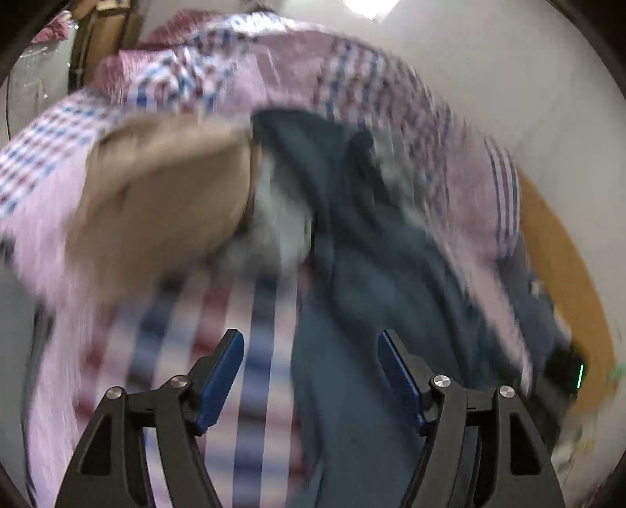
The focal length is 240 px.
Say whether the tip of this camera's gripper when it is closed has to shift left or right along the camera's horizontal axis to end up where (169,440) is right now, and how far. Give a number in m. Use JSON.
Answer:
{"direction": "left", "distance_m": 0.039}

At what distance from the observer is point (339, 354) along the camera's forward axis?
236 mm

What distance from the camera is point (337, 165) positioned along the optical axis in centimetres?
32.4

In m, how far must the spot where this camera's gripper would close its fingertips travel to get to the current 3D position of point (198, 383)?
0.070

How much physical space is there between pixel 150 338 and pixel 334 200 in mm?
283

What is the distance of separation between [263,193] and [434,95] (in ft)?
2.979

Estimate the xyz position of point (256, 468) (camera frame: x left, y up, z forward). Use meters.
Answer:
(0.045, -0.171, 0.153)

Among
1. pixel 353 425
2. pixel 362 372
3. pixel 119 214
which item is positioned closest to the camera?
pixel 119 214

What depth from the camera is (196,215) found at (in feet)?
0.603

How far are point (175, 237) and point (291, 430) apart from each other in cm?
19.6

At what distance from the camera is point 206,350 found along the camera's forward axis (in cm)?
18.9

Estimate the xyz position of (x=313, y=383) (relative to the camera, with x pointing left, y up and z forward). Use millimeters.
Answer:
(-5, -106, 210)

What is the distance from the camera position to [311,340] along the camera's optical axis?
23.6cm

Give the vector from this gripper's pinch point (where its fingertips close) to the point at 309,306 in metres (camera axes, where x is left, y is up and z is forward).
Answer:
(-0.002, -0.005, 0.139)

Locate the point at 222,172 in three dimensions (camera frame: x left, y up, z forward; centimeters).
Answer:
(7.9, 9.0, 19.7)

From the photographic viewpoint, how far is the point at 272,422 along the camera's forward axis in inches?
7.18

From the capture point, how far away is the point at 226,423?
0.539 feet

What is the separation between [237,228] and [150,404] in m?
0.202

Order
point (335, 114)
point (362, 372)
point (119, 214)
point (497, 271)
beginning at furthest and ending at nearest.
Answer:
point (497, 271)
point (335, 114)
point (362, 372)
point (119, 214)

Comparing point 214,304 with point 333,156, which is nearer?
point 214,304

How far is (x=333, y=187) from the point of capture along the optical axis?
0.326m

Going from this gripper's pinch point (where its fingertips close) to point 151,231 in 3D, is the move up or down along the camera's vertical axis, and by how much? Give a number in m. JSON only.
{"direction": "up", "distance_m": 0.064}

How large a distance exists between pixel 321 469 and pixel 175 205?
266mm

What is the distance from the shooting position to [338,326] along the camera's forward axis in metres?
0.256

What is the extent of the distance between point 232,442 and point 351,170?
0.365 meters

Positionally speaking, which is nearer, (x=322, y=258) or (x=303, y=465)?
(x=303, y=465)

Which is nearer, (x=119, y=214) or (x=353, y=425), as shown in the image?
(x=119, y=214)
